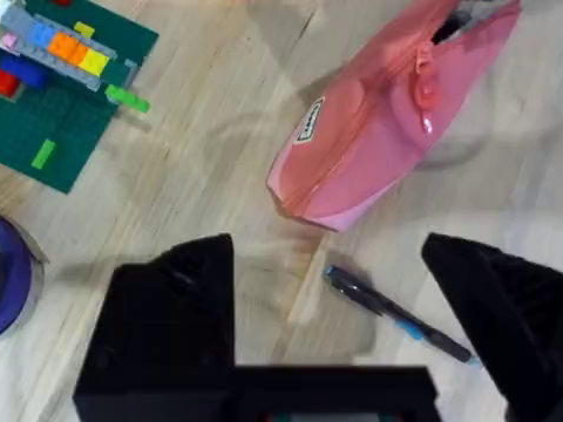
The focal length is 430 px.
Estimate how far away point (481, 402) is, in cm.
33.9
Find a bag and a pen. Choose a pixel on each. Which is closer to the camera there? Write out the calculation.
Bag: at (370, 129), depth ≈ 29.0 cm
Pen: at (357, 291), depth ≈ 33.8 cm
Compare the depths: 29.0 < 33.8
Closer: bag
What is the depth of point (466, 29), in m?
0.296
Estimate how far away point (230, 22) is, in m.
0.383
